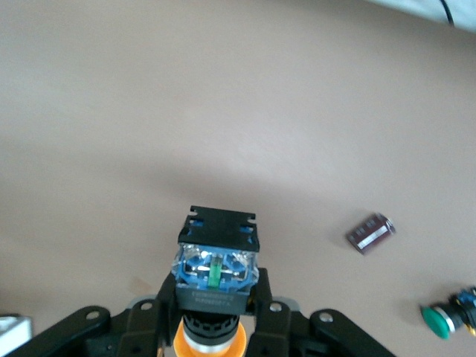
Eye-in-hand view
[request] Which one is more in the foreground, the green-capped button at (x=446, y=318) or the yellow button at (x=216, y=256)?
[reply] yellow button
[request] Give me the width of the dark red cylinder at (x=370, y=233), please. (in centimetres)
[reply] 3.3
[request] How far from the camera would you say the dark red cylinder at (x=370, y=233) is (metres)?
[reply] 0.358
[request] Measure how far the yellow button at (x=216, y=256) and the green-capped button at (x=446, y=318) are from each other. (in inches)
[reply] 15.0
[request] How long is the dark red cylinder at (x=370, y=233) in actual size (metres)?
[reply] 0.056
